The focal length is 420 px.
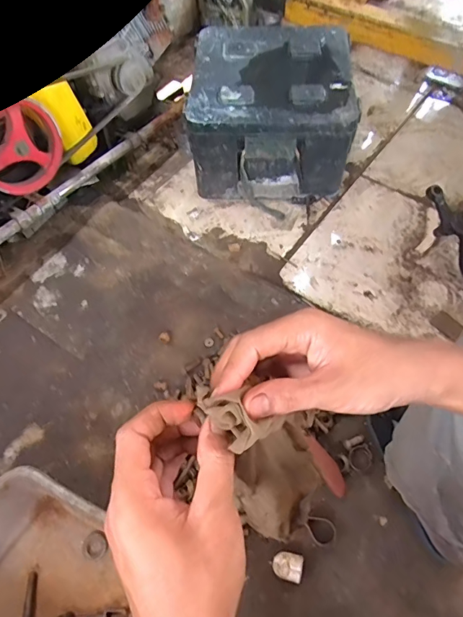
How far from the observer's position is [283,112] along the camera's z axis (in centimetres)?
86.9

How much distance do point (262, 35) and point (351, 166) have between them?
381mm

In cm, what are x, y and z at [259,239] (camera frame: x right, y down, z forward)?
(6.6, -16.5, 100.0)

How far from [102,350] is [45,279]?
23.9 cm

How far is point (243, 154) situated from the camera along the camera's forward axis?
3.081 feet

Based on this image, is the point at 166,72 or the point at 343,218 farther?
the point at 166,72

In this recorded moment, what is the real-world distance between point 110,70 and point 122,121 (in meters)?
0.12

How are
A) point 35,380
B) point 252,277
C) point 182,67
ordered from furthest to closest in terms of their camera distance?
point 182,67 → point 252,277 → point 35,380

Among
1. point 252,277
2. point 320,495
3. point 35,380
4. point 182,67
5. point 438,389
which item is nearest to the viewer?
point 438,389

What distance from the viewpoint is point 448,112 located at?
3.756ft

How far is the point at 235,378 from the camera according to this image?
0.25m

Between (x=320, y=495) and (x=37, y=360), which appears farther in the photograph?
(x=37, y=360)

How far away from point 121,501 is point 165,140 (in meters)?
1.09

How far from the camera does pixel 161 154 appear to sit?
1.14m

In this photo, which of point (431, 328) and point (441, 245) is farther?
point (441, 245)

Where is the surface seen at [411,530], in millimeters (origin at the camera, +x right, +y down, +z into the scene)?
(287, 355, 668)

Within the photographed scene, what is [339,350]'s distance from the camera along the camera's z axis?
25.3cm

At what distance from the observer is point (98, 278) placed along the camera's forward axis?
94.2 cm

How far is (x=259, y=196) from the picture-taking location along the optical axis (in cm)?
104.3

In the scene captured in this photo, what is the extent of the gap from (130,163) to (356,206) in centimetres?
60.6

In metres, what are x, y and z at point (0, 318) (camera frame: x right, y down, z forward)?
(-0.498, 0.021, 0.902)

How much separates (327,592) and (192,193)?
2.888 feet

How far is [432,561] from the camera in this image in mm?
644
